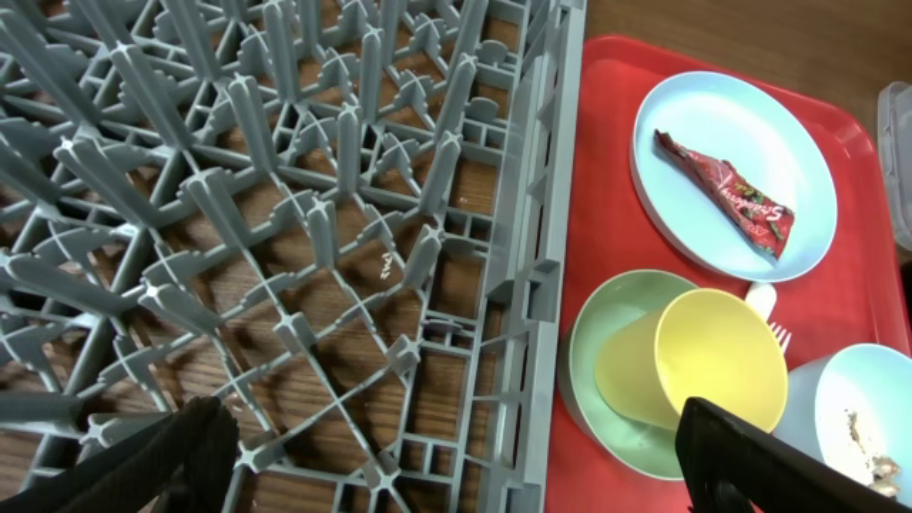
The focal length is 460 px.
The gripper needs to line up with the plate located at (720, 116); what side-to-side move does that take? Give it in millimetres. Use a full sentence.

Taken left-right from the claw, the plate located at (720, 116) is located 227 mm right.

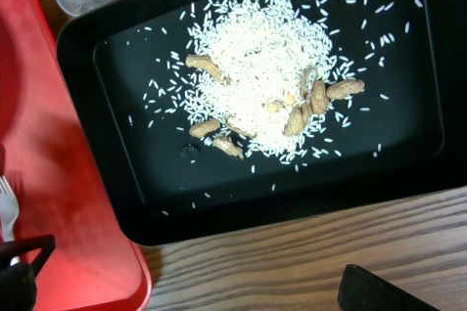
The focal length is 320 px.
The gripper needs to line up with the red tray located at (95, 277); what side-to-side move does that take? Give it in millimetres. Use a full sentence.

Taken left-right from the claw, the red tray located at (95, 277) is located 96 mm left.

